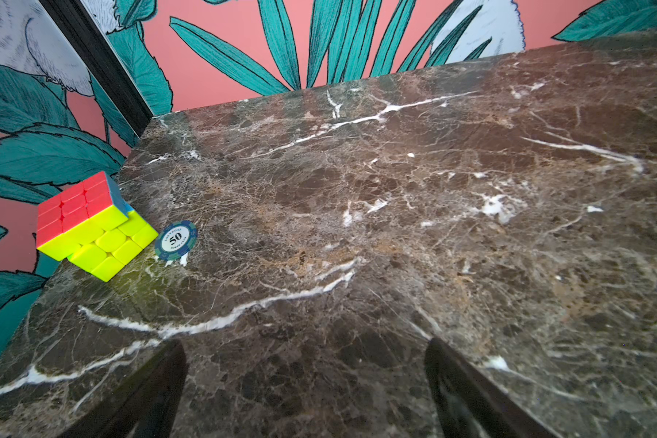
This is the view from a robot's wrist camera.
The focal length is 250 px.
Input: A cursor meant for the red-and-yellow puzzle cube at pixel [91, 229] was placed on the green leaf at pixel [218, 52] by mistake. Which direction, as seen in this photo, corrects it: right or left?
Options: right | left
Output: left
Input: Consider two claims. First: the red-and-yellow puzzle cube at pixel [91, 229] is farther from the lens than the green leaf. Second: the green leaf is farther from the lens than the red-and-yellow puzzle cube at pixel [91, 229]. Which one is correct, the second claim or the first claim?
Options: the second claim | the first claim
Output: the second claim
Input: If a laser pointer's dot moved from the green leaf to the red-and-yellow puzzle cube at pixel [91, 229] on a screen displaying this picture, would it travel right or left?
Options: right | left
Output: left
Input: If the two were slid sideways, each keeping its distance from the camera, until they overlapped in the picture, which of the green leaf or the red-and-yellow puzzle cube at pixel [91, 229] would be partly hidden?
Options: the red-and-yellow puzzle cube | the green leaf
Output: the green leaf
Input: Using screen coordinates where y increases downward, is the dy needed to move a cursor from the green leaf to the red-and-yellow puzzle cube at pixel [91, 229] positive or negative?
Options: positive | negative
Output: positive
